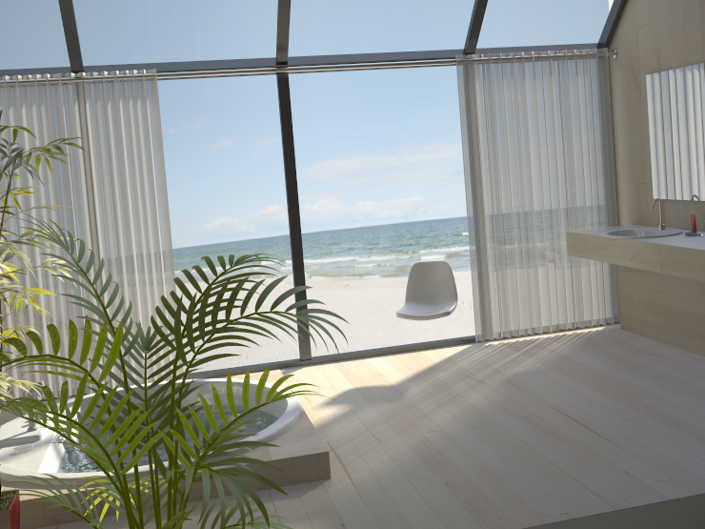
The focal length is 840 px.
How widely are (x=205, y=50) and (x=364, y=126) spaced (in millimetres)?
3298

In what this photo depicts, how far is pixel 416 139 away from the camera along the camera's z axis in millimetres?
16179

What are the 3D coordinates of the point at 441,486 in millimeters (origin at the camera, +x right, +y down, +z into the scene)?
(379, 937, 3635)

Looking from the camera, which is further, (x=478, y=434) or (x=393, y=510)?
(x=478, y=434)

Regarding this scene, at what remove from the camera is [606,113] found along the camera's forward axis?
244 inches

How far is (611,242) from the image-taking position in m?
5.52

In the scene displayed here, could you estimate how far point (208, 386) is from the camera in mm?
5140

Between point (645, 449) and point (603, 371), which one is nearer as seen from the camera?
point (645, 449)

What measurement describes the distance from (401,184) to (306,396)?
11.4 metres

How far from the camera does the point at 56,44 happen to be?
14.6m

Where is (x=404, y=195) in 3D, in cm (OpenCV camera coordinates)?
(101, -133, 1631)

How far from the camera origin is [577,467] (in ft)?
12.2

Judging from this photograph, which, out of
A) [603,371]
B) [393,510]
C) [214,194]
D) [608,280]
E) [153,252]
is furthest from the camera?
[214,194]

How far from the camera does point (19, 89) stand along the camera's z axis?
5299mm

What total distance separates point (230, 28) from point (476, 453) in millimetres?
13110

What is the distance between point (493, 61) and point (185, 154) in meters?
10.6

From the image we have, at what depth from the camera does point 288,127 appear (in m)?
5.82

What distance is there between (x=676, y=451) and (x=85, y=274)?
2.78 meters

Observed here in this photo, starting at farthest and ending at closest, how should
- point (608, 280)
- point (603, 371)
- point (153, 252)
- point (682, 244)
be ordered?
point (608, 280), point (153, 252), point (603, 371), point (682, 244)

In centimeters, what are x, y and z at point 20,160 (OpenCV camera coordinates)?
(-129, -41, 331)

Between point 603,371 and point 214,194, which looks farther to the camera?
point 214,194

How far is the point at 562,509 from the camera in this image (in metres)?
3.30

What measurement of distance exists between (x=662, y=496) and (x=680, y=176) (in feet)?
9.21
